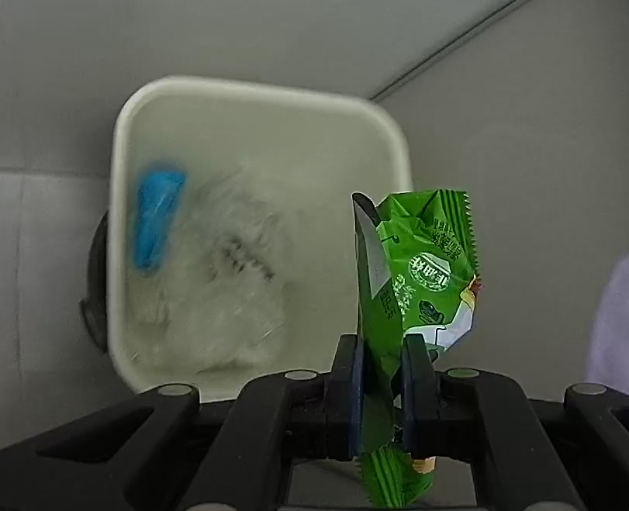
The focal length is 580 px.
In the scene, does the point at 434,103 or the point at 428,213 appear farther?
the point at 434,103

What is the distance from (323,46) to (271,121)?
0.234 feet

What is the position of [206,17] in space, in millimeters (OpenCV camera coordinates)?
(-78, -163, 371)

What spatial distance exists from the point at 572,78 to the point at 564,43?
26 millimetres

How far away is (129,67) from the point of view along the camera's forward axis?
1.429ft

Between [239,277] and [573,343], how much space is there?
29.2 centimetres

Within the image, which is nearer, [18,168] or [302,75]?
[302,75]

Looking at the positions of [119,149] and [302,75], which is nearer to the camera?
[119,149]

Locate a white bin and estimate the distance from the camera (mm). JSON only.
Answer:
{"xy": [261, 105], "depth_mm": 408}

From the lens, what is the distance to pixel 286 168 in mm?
496

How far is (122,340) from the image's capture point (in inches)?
13.61

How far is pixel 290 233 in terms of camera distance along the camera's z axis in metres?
0.527

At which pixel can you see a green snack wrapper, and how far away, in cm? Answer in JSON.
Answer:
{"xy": [420, 285], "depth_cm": 16.2}

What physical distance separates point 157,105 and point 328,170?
0.163m

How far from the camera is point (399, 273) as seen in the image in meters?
0.165

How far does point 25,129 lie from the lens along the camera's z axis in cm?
54.3

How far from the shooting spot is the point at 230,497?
0.219 ft

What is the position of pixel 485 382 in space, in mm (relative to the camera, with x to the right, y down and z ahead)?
(33, 26, 109)

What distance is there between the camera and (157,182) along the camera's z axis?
1.559 ft
